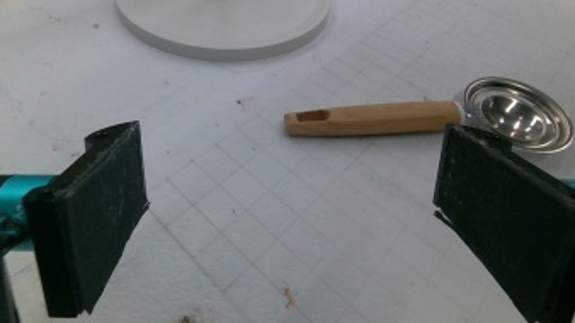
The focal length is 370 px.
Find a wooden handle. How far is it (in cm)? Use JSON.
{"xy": [419, 116], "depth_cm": 24.7}
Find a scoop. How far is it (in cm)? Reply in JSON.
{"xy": [504, 107], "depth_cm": 27.0}
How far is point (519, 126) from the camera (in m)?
0.26
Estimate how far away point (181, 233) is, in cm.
19.8
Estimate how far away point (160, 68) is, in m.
0.29
